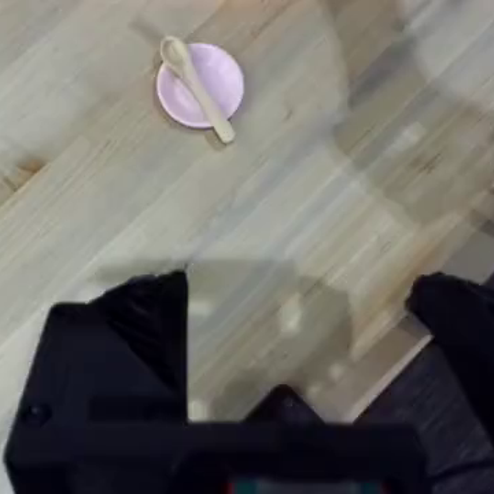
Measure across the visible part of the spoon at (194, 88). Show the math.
Physical span ≈ 11.7 cm
Edges: (165, 37), (225, 143)
Span in the image = √((225 − 165)² + (143 − 37)²) = 122 px
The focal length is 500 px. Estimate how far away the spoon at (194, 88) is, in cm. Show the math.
Distance = focal length × physical span / span in the image = 500 × 11.7 / 122 = 48.0 cm
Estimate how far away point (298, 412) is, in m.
0.431
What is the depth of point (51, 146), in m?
0.452
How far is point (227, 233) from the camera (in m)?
0.454
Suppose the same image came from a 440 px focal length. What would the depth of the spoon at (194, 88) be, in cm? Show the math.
Distance = focal length × physical span / span in the image = 440 × 11.7 / 122 = 42.2 cm
